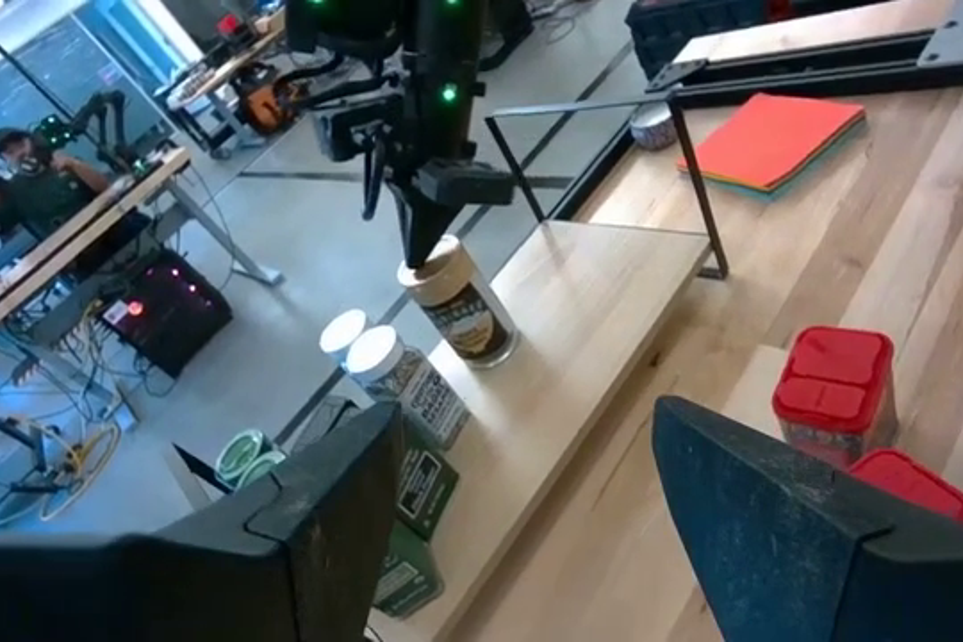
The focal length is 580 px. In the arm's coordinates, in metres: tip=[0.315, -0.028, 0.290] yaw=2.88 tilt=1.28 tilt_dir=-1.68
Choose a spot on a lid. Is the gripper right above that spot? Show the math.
Lid: at (885, 469)
Where the gripper would land: below the image
Gap right in the image ~ 0.102 m
Gap up in the image ~ 0.094 m
Image right, in the arm's axes = (cos(yaw), sin(yaw)) = (cos(2.88), sin(2.88)) = (-0.966, 0.259)
Image up, in the arm's axes = (-sin(yaw), cos(yaw)) = (-0.259, -0.966)
Move = gap right * image right + gap up * image up = 0.102 * (-0.966, 0.259) + 0.094 * (-0.259, -0.966) = (-0.123, -0.064) m
Goal = tip + move = (0.315, -0.028) + (-0.123, -0.064) = (0.192, -0.092) m
Length of the move = sqrt((-0.123)**2 + (-0.064)**2) = 0.139 m
Lined up (within 0.02 m)? 0.139 >= 0.02, so no
